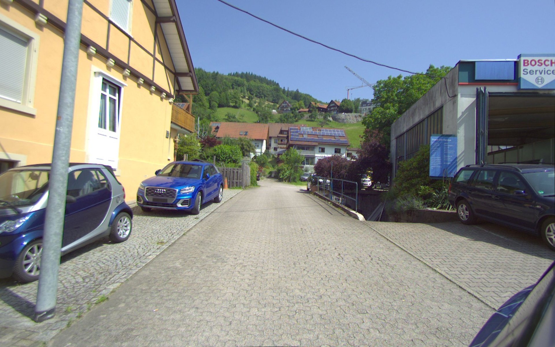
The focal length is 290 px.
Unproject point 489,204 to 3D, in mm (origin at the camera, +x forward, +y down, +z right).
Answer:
(6564, 743, 4936)

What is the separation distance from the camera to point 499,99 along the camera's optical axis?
12.0m

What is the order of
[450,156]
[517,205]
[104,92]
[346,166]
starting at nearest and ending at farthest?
[517,205], [104,92], [450,156], [346,166]

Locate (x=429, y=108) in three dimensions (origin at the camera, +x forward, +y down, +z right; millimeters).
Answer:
(13360, -2782, 7253)

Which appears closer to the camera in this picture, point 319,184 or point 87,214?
point 87,214

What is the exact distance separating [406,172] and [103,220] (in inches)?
408

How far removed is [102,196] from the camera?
5.15 metres

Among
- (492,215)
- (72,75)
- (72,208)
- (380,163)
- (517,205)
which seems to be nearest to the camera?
(72,75)

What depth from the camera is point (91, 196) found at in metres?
4.91

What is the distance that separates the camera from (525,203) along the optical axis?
5.59 metres

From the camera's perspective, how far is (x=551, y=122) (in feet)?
51.7

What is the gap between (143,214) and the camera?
8.28 m

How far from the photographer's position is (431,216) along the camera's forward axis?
928 centimetres

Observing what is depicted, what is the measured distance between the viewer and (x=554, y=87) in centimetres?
996

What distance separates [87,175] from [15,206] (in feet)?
4.59

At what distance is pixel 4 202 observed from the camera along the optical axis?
4266mm

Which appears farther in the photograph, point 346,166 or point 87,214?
point 346,166

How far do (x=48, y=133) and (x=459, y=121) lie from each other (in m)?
12.7

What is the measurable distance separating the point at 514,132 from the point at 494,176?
16562 mm

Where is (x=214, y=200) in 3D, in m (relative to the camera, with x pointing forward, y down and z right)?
(11.14, 1.12, -2.28)

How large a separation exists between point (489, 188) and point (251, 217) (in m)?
6.04

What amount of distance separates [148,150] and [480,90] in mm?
12063

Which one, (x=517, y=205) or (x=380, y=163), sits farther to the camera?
(x=380, y=163)
